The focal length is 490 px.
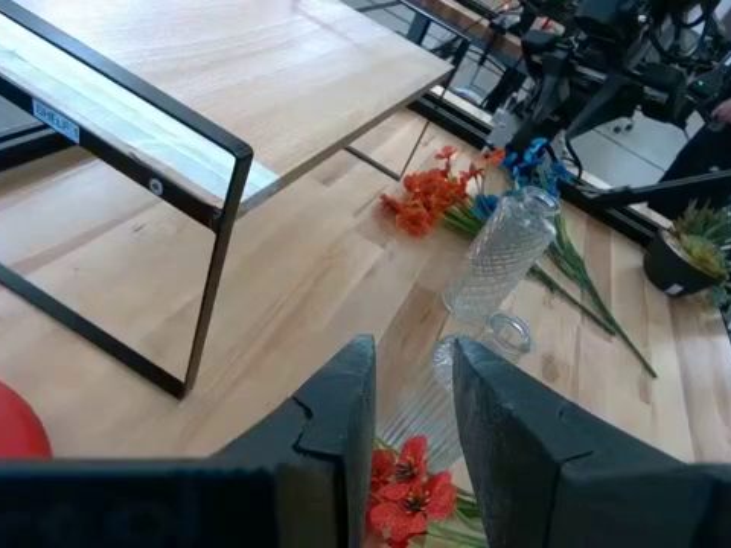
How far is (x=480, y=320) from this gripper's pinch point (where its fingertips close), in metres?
0.378

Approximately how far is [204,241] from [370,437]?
35.5cm

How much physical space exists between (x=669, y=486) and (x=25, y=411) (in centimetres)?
29.7

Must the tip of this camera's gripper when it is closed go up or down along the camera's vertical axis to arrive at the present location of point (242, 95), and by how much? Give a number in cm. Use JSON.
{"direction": "up", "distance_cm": 13.1}

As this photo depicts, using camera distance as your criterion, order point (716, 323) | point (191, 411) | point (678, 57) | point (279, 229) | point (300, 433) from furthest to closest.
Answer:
1. point (716, 323)
2. point (678, 57)
3. point (279, 229)
4. point (191, 411)
5. point (300, 433)

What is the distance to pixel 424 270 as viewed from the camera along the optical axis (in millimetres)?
499

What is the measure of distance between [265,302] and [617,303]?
1.433ft

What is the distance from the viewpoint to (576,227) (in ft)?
2.332

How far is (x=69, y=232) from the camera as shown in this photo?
0.370 meters

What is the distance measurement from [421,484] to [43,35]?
0.975ft

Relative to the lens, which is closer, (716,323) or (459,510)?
(459,510)

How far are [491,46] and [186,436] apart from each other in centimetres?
176.4

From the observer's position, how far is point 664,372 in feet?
1.734

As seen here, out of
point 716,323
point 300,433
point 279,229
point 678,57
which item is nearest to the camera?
point 300,433

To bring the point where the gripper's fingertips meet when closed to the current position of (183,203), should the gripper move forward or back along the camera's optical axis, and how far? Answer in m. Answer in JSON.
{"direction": "forward", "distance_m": 0.117}

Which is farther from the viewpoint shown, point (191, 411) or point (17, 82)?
point (191, 411)

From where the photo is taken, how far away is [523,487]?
2.70 inches

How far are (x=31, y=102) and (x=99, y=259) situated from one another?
14.9 cm

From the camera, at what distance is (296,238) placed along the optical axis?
0.461 metres

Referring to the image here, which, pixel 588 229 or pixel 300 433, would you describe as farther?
pixel 588 229

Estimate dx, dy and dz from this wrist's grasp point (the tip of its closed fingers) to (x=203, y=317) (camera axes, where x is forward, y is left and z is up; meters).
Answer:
(0.152, 0.098, -0.003)

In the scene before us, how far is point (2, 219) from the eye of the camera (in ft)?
1.166

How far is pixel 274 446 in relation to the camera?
61 millimetres

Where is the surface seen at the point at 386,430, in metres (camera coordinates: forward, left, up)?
(0.344, -0.014, -0.109)

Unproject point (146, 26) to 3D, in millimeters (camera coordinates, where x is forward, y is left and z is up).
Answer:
(325, 143, 162)

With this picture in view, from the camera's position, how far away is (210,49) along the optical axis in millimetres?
337

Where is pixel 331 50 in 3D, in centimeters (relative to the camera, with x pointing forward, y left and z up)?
(41.8, 2.9, 18.8)
